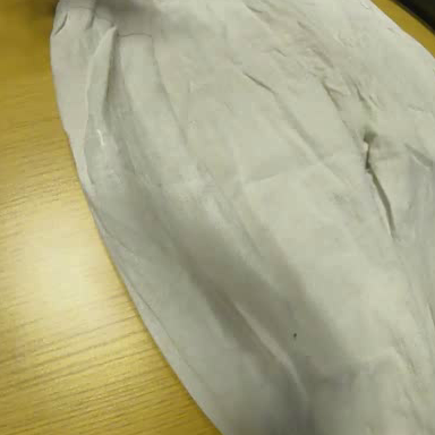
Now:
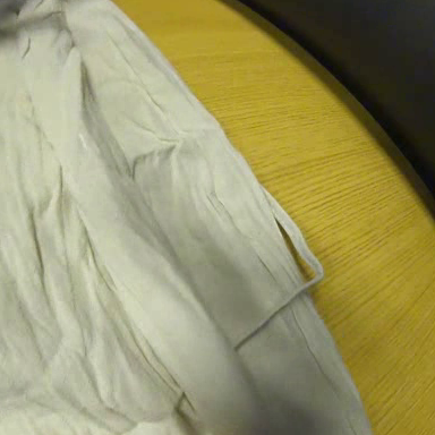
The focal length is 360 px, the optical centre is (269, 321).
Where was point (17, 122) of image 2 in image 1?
[433, 128]
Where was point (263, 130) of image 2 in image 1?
out of view
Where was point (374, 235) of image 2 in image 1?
out of view
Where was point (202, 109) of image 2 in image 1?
out of view
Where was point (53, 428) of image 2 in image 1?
out of view
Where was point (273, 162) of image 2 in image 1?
out of view
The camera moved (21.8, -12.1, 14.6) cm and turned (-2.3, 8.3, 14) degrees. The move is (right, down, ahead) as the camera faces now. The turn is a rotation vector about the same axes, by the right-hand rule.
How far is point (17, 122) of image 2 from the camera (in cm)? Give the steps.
In image 1: (433, 128)
Lens distortion: too large to triangulate
Depth ≈ 14.8 cm
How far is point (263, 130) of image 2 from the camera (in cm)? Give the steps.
In image 1: out of view, so can't triangulate
Depth ≈ 23.1 cm
